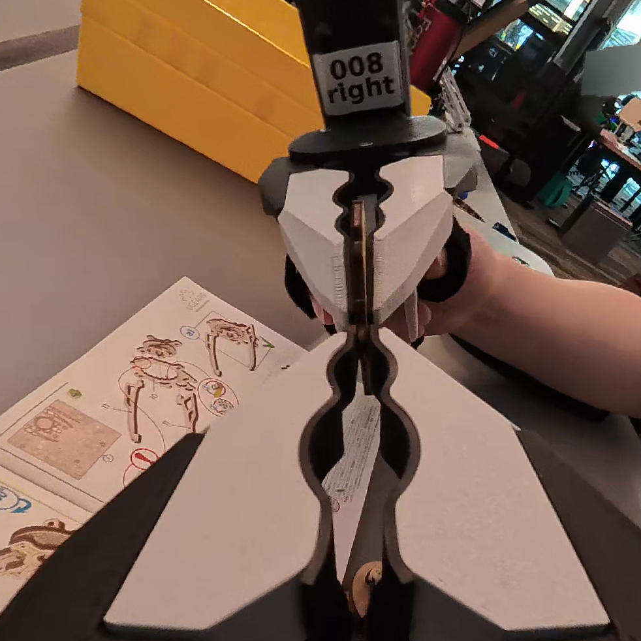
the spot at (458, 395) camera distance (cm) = 10.2
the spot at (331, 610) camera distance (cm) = 19.0
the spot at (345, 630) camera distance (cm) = 18.8
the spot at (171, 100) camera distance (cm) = 43.5
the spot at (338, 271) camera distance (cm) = 15.7
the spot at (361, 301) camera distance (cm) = 14.9
